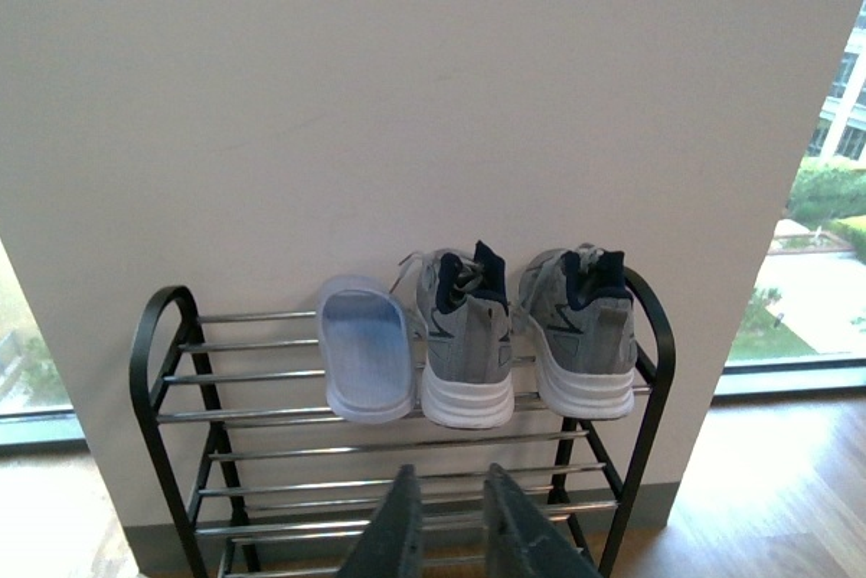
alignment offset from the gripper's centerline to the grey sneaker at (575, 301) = right: 135 mm; down: 137 mm
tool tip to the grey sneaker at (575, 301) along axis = 368 mm
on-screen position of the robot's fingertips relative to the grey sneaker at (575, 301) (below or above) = below
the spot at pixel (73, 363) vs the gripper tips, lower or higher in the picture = higher
